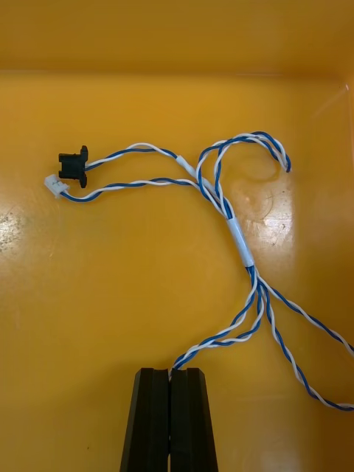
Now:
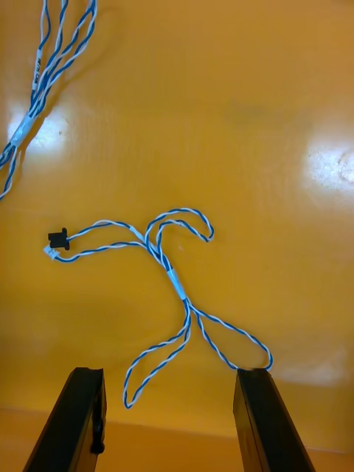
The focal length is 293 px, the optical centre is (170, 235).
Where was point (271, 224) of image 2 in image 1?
[80, 370]
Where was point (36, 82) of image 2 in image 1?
out of view
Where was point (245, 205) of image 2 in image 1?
[35, 349]
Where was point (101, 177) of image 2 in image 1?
out of view
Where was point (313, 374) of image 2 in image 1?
out of view
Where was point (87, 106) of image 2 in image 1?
out of view
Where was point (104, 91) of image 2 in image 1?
out of view
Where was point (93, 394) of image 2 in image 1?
on the gripper
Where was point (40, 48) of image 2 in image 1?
out of view
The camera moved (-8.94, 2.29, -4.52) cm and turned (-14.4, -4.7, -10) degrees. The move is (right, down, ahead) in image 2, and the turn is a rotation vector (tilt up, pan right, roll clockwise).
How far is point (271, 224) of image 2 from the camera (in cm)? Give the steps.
Match in image 1: (80, 370)
Lens distortion: small
Corrected for the turn = (80, 370) rotated by (14.4, 4.7, 10) degrees = (97, 273)
Shift in x = 97 - 271 = -174 px
Pixels from centre = 97 - 170 = -73 px
Depth = (focal length · move right - pixels from centre · move ahead) / shift = (293 · (-8.94) - (-73) · (-4.52)) / (-174) = (-2619.42 - 329.96) / (-174) = -2949.38 / (-174) = 17.0 cm
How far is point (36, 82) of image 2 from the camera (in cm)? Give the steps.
Match in image 1: out of view, so can't triangulate
Estimated depth ≈ 15.4 cm
